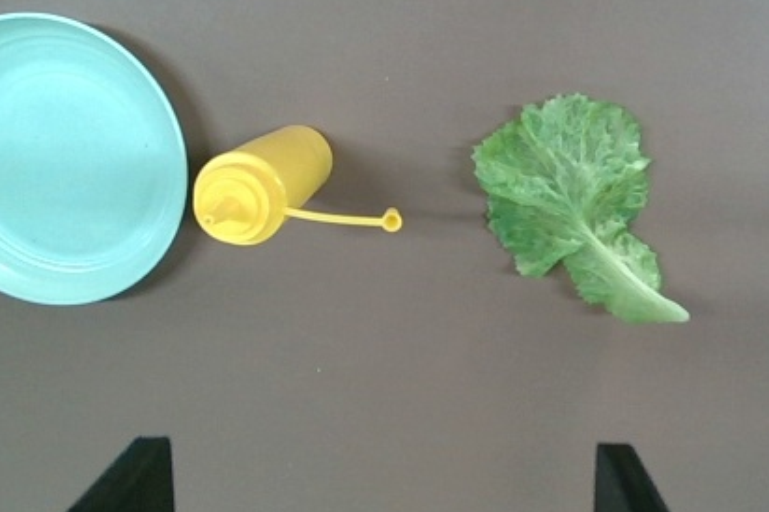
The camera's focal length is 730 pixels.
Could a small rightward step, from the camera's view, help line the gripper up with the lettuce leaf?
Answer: yes
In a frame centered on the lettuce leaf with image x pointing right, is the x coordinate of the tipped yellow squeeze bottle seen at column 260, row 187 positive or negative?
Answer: negative
